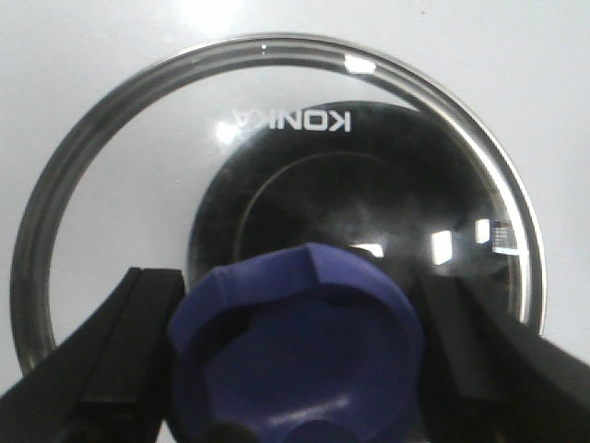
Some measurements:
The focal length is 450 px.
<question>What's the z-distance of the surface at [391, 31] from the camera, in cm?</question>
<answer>31.0</answer>
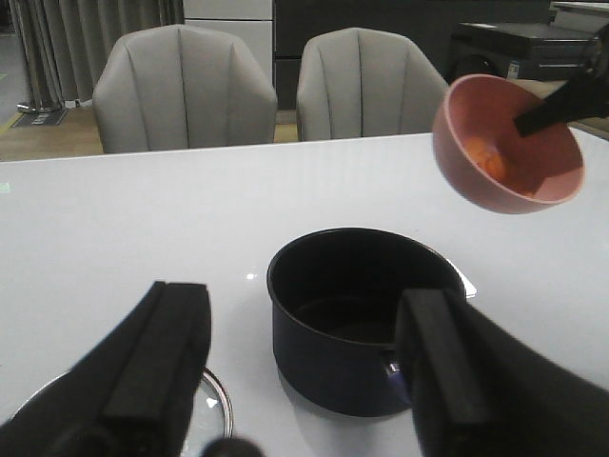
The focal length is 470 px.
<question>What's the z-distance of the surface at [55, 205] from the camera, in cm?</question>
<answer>69.2</answer>
